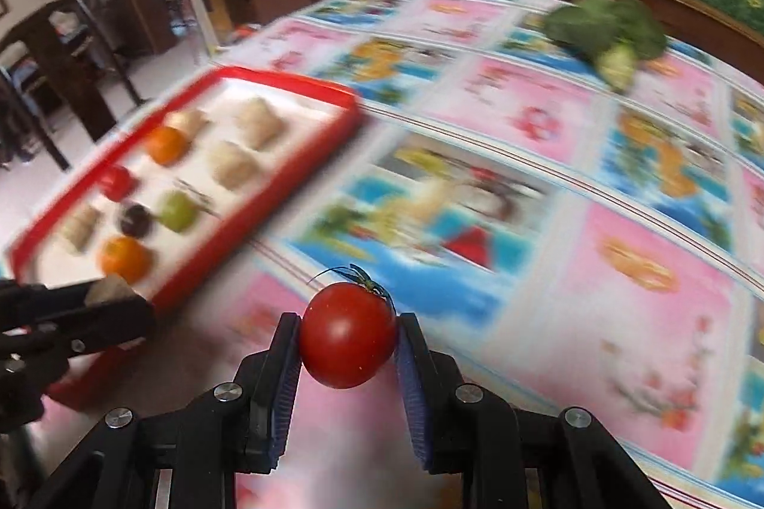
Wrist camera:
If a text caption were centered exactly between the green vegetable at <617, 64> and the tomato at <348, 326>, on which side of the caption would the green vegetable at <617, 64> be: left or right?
right
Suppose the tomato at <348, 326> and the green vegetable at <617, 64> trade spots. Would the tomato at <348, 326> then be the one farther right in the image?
yes
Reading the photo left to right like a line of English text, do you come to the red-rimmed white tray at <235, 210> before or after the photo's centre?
before
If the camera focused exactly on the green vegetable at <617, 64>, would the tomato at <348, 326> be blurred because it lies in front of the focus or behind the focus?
in front of the focus
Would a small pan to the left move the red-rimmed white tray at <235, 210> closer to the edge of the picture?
no
